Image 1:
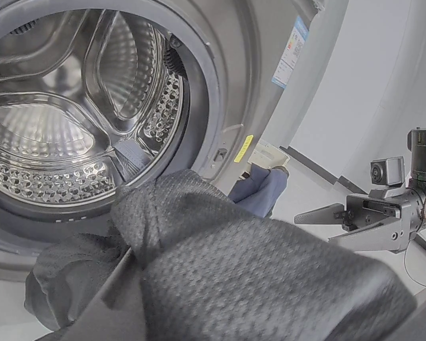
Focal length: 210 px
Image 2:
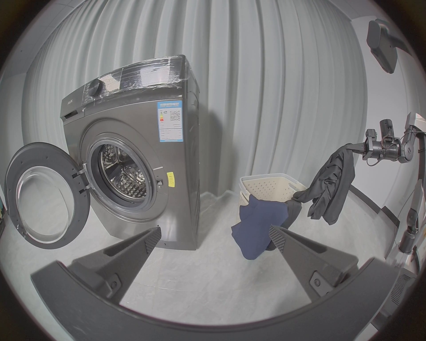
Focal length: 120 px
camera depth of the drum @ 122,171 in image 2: 26in
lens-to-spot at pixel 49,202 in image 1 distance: 10in
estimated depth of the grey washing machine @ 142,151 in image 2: 13in
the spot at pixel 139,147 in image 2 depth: 13in
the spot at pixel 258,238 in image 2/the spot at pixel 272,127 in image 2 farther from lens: the spot at pixel 272,127 in image 2
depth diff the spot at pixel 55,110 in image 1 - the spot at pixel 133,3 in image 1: 9in
